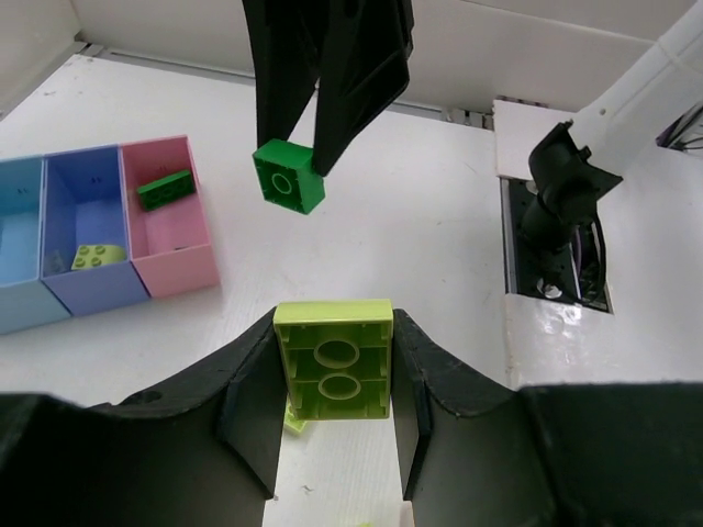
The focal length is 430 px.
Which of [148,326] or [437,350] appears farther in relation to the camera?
[148,326]

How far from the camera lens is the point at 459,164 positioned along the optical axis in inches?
24.87

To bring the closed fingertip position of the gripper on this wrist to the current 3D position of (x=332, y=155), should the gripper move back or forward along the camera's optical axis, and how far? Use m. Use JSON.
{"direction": "forward", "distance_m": 0.079}

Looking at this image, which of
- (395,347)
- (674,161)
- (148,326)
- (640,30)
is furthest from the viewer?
(674,161)

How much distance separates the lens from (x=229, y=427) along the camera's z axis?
75 mm

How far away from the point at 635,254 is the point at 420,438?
61.5 centimetres

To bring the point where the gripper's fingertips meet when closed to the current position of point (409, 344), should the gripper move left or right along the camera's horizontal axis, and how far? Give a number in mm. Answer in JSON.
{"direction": "right", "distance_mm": 19}

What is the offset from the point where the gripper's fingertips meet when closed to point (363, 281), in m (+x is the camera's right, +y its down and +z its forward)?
(0.015, -0.002, 0.344)

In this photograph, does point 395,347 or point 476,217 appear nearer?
point 395,347

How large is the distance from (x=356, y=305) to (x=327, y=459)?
30.7 centimetres

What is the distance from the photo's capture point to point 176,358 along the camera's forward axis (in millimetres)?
418

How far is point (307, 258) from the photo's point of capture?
50.4cm

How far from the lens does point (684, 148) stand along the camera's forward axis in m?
0.717

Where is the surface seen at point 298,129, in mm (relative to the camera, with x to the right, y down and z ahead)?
(-84, -210, 642)

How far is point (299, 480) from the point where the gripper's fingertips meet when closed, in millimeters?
278

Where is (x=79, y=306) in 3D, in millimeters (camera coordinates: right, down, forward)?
(-270, 37, 418)

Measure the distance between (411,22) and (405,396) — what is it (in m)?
0.225

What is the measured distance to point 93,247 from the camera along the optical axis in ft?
1.485

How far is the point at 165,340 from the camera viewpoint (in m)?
0.427

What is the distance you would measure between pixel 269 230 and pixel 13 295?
0.256 meters

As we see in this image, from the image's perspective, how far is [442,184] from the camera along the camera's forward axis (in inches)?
23.71

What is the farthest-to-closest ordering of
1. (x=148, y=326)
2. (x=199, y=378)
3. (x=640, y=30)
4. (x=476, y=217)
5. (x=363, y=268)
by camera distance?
(x=640, y=30) > (x=476, y=217) > (x=363, y=268) > (x=148, y=326) > (x=199, y=378)

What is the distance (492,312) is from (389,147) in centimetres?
29.2

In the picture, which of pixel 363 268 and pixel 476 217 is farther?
pixel 476 217

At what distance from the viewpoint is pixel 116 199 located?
0.520 m

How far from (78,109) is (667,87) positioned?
28.16 inches

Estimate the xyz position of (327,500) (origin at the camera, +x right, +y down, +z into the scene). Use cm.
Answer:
(-2.3, 19.5, 36.2)
